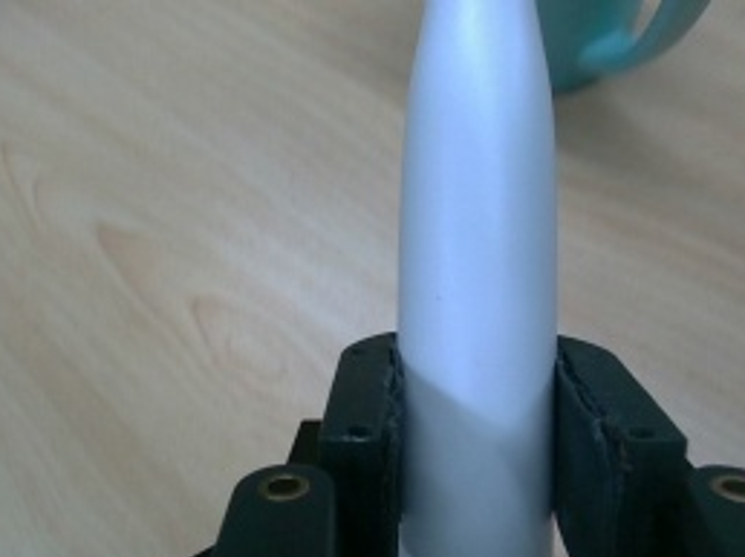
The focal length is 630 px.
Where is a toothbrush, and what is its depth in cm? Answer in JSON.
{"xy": [475, 292], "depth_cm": 9.0}
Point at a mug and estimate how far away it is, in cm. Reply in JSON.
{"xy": [596, 47], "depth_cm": 20.0}
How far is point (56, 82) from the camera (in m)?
0.272
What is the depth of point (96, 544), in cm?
19.1
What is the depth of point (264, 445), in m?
0.196
